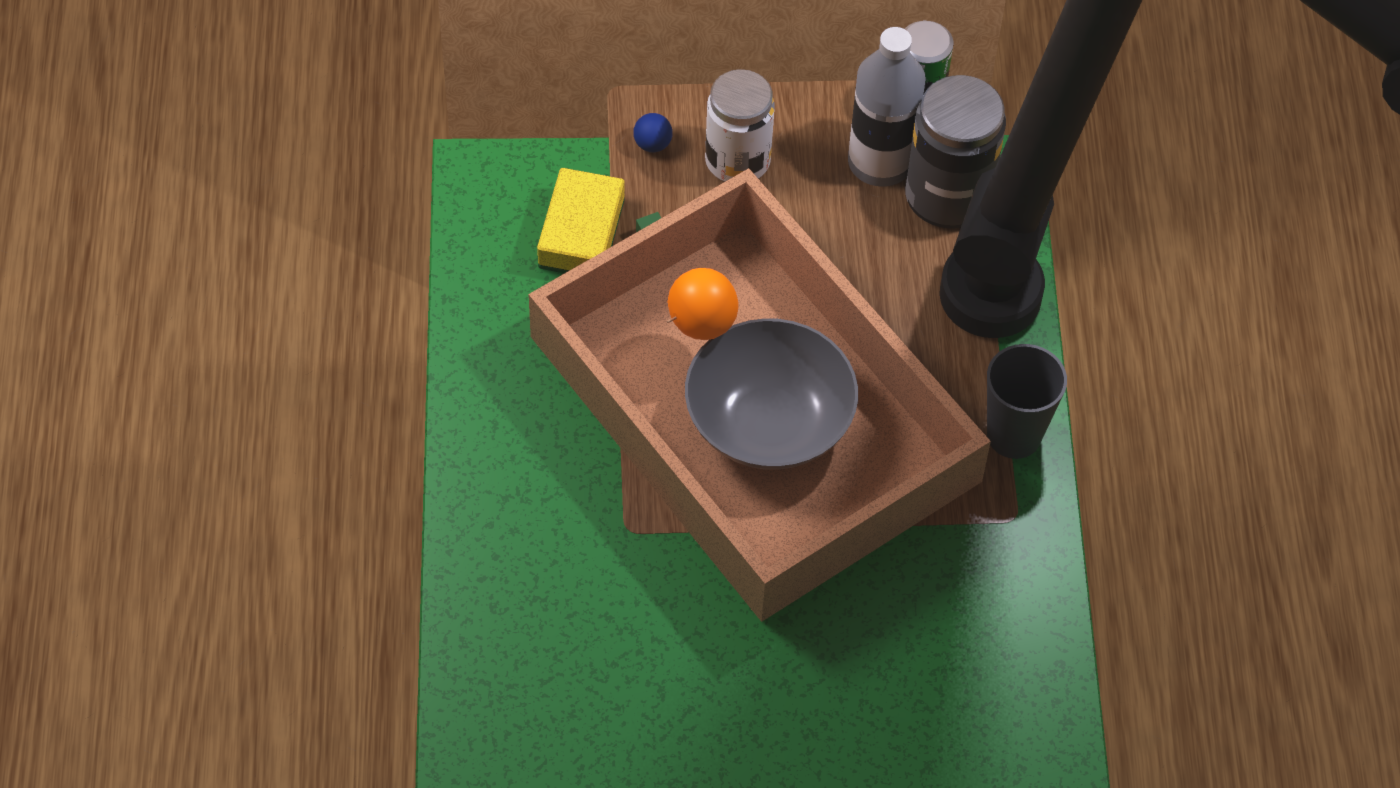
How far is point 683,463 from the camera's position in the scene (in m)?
2.768

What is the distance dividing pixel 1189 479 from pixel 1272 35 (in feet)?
2.425

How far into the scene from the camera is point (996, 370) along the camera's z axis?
2.735 m

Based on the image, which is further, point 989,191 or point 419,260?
point 419,260

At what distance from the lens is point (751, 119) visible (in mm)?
2853

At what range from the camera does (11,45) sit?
4007 mm

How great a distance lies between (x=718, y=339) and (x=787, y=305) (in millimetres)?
110

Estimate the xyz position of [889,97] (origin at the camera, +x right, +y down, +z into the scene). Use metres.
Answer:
(0.184, -0.287, 2.828)

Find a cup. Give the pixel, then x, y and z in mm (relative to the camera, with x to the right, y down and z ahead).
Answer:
(1022, 398), at (308, 4, 2787)

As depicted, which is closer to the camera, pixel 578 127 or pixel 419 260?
pixel 578 127

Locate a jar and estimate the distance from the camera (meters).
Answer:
(953, 147), 2.807 meters

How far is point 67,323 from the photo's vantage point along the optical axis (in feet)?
12.372

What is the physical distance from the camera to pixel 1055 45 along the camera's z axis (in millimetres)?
2509

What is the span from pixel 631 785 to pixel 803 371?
456 millimetres

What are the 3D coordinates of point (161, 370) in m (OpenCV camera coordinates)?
(-0.690, -0.030, 3.737)

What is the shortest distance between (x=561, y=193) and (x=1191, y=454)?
1150mm

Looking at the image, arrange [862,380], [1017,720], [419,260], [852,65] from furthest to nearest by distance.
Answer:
[419,260]
[852,65]
[862,380]
[1017,720]

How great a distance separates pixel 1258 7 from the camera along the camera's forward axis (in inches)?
161.15

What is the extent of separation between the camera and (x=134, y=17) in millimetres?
4037
